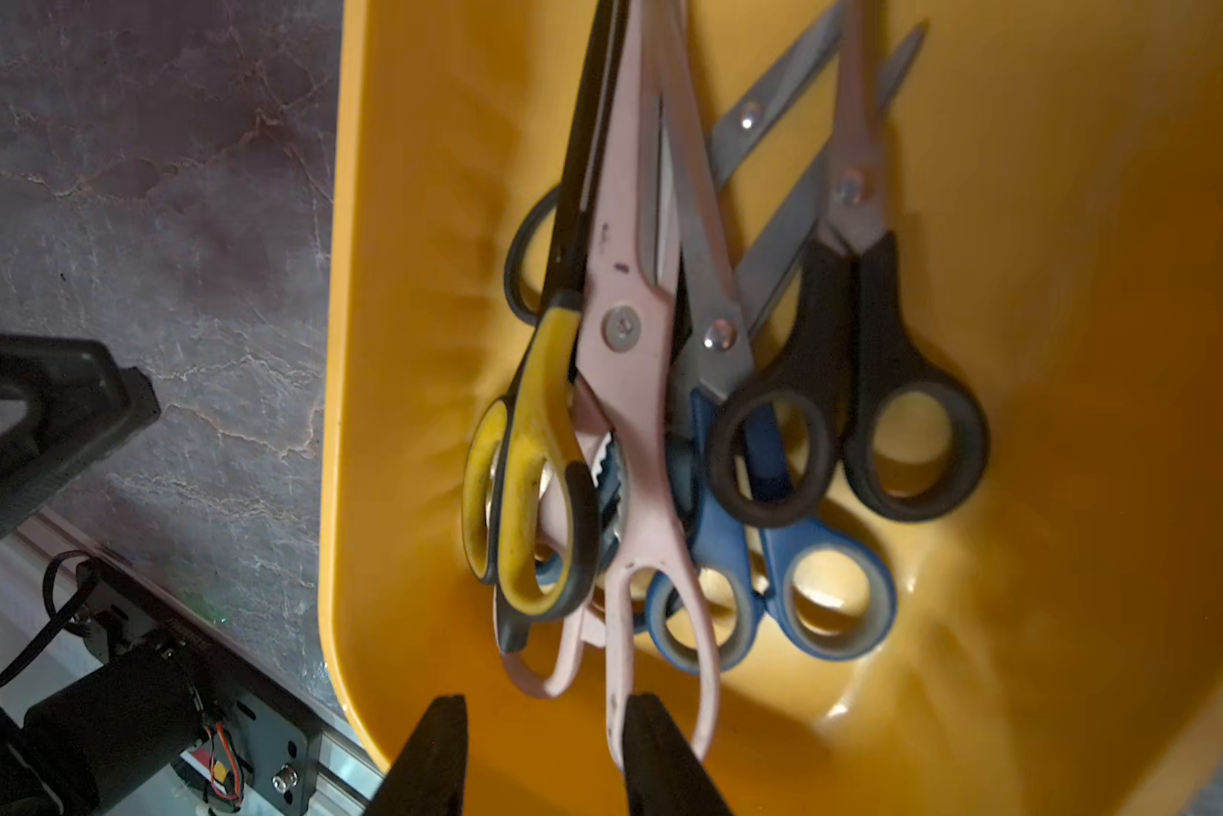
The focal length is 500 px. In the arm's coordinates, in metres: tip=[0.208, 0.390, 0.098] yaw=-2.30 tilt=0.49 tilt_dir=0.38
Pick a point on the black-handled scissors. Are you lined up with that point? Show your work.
Black-handled scissors: pixel (853, 350)
Where the gripper would land: (626, 585)
Error right in the picture: about 0.049 m
Error up in the picture: about 0.064 m
Picture right, in the arm's axes = (cos(yaw), sin(yaw)) = (cos(-2.30), sin(-2.30)) = (-0.666, -0.746)
Picture up, in the arm's axes = (-sin(yaw), cos(yaw)) = (0.746, -0.666)
Move = error right * picture right + error up * picture up = 0.049 * (-0.666, -0.746) + 0.064 * (0.746, -0.666) = (0.015, -0.079) m
New position = tip + move = (0.208, 0.390) + (0.015, -0.079) = (0.223, 0.311) m
Distance to move = sqrt(0.015^2 + (-0.079)^2) = 0.080 m
Lined up (within 0.02 m)? 0.080 >= 0.02, so no
